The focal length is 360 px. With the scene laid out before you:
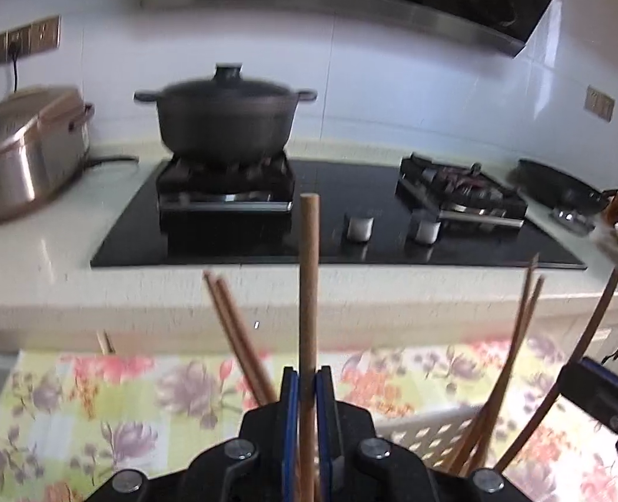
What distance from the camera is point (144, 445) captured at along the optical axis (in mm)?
297

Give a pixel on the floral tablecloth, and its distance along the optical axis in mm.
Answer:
(86, 403), 325 mm

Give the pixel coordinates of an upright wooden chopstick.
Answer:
(308, 279)

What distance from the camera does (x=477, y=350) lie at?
0.467 meters

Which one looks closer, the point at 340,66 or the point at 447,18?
the point at 447,18

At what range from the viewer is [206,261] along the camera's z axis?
422 mm

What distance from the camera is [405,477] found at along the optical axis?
0.065 m

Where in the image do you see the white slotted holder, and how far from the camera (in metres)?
(418, 429), 0.201 metres

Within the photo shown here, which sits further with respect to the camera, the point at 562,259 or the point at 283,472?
the point at 562,259

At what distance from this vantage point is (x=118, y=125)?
78.2 cm

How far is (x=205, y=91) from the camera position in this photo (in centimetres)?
47.8

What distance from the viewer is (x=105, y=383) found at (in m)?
0.356

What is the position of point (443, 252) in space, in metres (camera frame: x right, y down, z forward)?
(0.194, -0.001, 0.502)

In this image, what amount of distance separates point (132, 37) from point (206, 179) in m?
0.502

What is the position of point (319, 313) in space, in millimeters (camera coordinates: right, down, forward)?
(11, 66, 378)

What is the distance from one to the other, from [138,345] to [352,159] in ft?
2.188

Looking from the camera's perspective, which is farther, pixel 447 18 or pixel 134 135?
pixel 134 135

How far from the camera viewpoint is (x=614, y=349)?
2.067 feet

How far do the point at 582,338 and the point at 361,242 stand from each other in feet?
1.213

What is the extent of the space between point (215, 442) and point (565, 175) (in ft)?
3.775
